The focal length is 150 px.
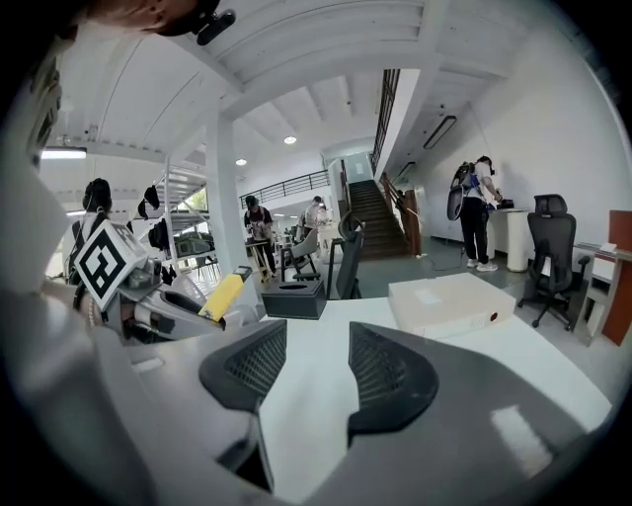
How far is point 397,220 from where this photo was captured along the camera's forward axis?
139.42 inches

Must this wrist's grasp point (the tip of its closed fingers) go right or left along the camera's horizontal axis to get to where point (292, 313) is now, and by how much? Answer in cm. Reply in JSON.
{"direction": "left", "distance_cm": 8.6}

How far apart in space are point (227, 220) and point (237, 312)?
92.6 centimetres

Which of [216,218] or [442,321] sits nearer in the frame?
[442,321]

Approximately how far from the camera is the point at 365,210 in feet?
13.934

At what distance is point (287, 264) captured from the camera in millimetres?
1547

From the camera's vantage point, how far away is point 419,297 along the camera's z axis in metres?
0.363

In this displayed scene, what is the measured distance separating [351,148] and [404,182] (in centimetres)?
214.7

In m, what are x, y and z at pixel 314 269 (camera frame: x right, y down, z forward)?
(-0.074, 0.261, 1.897)

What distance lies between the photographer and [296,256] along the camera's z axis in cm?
149.7

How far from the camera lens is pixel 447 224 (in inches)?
120.69

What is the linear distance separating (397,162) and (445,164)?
1.508 metres

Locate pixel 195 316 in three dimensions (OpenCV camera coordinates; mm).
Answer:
(-147, 80, 135)

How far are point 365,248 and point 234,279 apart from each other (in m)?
3.493

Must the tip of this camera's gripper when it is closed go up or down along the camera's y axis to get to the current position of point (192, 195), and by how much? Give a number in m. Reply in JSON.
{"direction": "up", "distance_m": 0.764}

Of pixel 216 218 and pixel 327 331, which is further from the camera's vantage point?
pixel 216 218

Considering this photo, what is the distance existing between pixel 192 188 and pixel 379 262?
3.314 meters

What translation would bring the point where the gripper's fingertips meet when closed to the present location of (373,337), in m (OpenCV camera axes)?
(0.041, 0.003, -0.023)

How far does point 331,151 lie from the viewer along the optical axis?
4601 millimetres

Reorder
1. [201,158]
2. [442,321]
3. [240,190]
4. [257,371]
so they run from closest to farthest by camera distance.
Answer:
[257,371] → [442,321] → [201,158] → [240,190]

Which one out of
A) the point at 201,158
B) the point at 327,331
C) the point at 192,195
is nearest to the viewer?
the point at 327,331

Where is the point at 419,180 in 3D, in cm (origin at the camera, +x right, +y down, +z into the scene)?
(308.0, -214.4, 387.9)

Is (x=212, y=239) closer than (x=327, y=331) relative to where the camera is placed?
No

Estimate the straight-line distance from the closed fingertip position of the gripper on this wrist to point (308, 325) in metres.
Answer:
0.372

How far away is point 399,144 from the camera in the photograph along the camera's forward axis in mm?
2551

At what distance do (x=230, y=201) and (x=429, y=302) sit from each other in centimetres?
177.0

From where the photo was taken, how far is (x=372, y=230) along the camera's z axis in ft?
12.171
